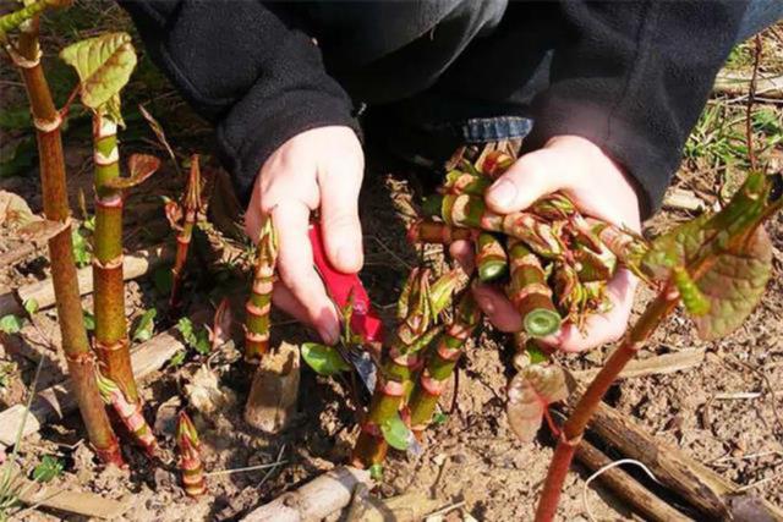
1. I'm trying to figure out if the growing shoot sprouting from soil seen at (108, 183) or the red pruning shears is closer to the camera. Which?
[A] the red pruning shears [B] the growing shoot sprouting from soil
[B]
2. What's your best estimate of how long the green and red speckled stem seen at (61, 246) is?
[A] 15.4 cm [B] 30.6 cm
[B]
